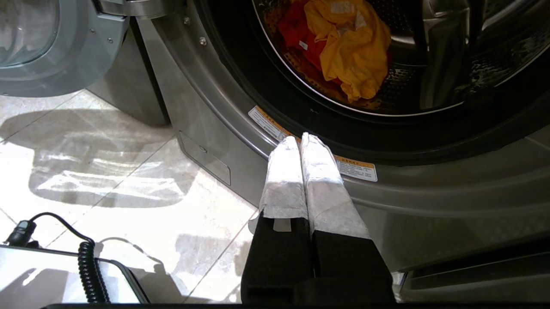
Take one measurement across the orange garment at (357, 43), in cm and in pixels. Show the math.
True size ≈ 16.4 cm
Edges: (320, 55), (390, 33)
Size in pixels = sqrt((390 - 320)^2 + (55 - 33)^2) = 73 px
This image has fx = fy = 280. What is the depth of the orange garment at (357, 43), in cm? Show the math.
Depth = focal length * true size / size in pixels = 280 * 16.4 / 73 = 62.9 cm
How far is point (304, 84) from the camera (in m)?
0.49
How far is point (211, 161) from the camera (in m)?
0.68
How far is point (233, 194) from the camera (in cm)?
76.4
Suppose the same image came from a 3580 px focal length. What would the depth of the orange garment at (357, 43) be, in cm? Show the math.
Depth = focal length * true size / size in pixels = 3580 * 16.4 / 73 = 804.3 cm
